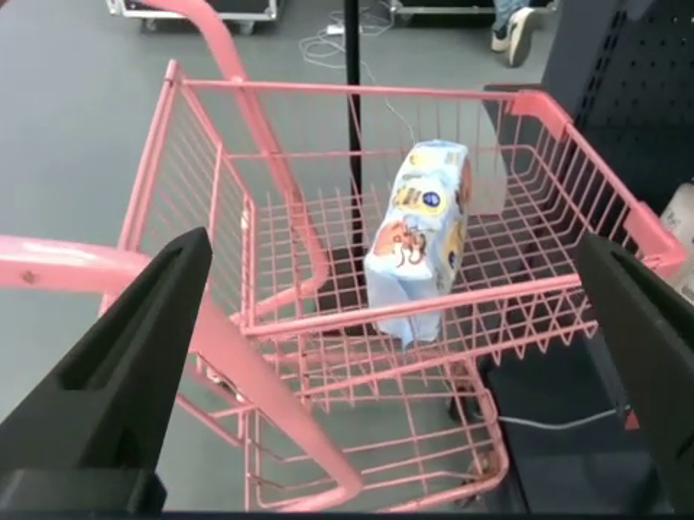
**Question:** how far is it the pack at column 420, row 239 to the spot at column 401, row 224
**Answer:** 1.0 inches

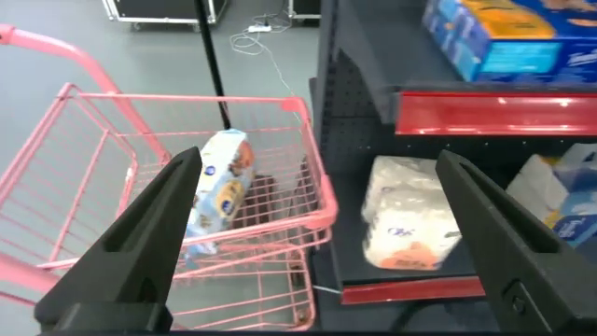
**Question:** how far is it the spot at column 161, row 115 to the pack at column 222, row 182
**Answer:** 54.3 inches

